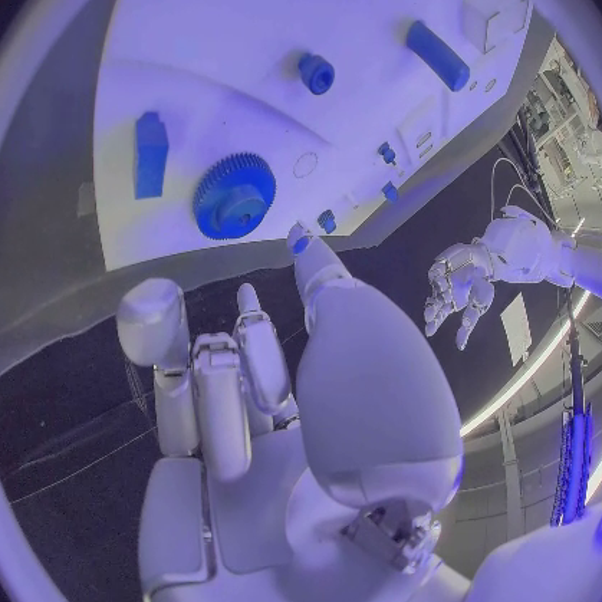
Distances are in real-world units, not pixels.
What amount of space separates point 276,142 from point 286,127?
11 millimetres

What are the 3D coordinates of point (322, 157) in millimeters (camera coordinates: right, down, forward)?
(18, -100, 151)

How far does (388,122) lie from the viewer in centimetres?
14.5

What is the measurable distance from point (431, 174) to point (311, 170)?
0.36 m

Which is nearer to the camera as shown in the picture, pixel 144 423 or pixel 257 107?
pixel 257 107

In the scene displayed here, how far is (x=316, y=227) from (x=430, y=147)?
0.19 m

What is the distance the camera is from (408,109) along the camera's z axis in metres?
0.14

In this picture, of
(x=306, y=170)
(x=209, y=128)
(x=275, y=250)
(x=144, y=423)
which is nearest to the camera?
(x=209, y=128)

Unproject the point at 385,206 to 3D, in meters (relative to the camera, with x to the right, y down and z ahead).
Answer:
(0.178, -0.162, 0.368)

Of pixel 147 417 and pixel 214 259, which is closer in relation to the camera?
pixel 214 259

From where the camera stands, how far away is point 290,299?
3.126 feet

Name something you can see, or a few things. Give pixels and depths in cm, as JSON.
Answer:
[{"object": "gear", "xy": [233, 194], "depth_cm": 10.8}]

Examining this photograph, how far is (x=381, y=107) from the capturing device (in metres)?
0.12

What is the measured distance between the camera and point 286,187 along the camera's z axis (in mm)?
161

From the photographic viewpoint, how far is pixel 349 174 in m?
0.20

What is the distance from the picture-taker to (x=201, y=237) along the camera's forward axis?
0.15m

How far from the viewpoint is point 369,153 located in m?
0.18

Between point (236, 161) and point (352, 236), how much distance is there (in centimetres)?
37.0
